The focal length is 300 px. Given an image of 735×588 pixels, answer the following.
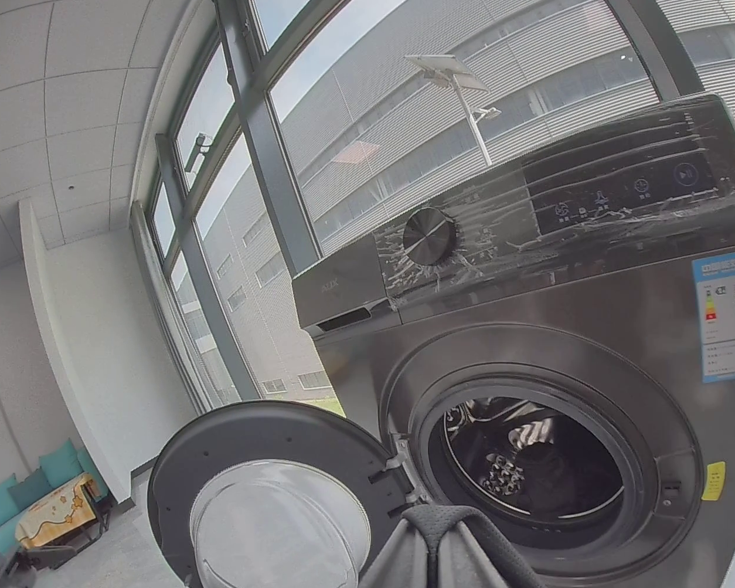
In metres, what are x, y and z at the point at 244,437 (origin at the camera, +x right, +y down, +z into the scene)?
(-0.188, 0.201, 0.408)

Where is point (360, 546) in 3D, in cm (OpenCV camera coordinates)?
(-2.7, 40.7, 39.5)

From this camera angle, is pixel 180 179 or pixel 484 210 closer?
pixel 484 210

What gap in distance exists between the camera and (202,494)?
38.7 cm

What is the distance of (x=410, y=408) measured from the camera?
41.7cm

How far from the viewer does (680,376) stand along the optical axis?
175mm

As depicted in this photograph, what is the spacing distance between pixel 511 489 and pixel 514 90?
3.397 ft

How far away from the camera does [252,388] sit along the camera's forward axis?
2558 mm

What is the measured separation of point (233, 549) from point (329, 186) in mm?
1358

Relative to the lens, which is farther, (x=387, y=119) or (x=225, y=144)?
(x=225, y=144)

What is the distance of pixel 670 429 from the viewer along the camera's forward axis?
183 mm

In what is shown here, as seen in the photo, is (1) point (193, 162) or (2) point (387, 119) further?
(1) point (193, 162)

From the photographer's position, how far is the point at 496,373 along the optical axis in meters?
0.31

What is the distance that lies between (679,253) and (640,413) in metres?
0.16

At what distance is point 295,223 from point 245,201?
690 millimetres

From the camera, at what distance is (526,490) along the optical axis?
1.330 ft

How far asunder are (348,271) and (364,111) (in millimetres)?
1039

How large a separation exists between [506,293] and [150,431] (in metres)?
3.91

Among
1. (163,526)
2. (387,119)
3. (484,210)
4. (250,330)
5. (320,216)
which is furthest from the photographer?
(250,330)

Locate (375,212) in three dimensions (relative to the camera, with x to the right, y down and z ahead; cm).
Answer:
(2.9, -32.7, 123.4)

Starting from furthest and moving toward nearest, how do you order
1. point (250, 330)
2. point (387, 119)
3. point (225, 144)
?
point (250, 330) > point (225, 144) > point (387, 119)

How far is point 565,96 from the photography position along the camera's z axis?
0.67 meters

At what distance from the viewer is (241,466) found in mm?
404
